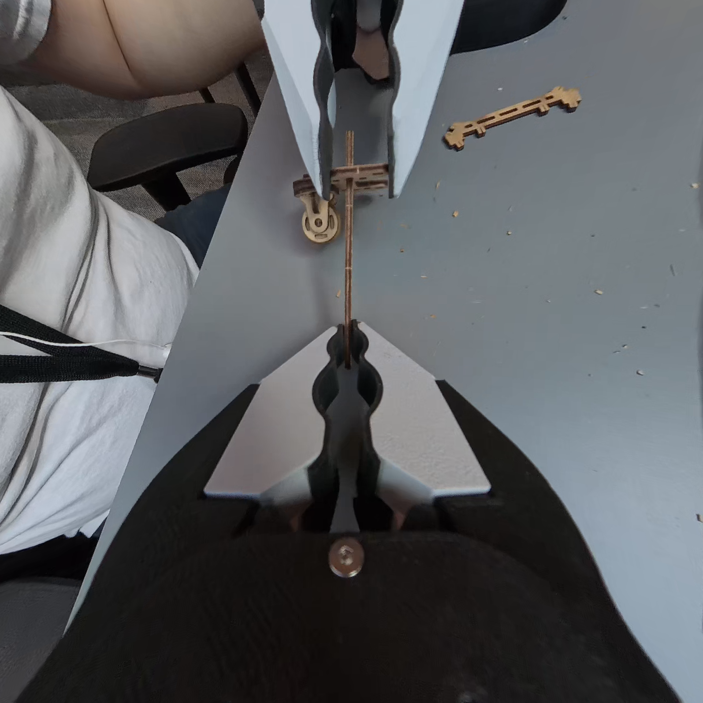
the point at x=605, y=653 z distance from camera (cm) = 4
camera depth of the point at x=361, y=119 (cm) = 20
the point at x=695, y=140 depth estimate (cm) = 15
farthest of the point at x=679, y=152 and the point at x=470, y=21 = point at x=470, y=21
measured depth of the point at x=125, y=195 (cm) = 124
the point at x=417, y=294 depth from viewpoint (cm) = 16
distance the point at x=417, y=294 to the point at x=125, y=195 (cm) = 159
